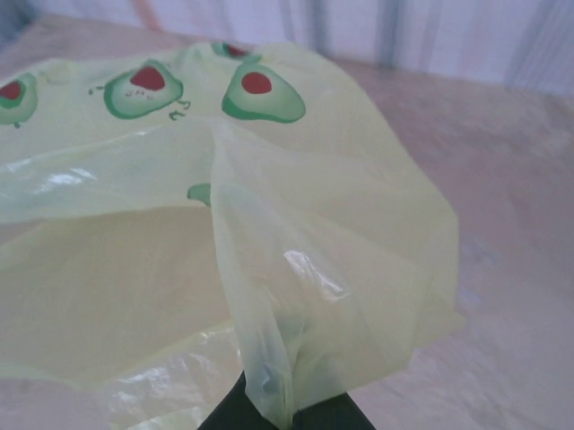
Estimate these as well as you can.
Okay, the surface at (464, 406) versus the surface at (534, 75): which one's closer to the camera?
surface at (464, 406)
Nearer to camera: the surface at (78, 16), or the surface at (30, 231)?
surface at (30, 231)
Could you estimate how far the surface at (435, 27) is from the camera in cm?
34.6
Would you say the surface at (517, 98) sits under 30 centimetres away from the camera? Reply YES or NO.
NO
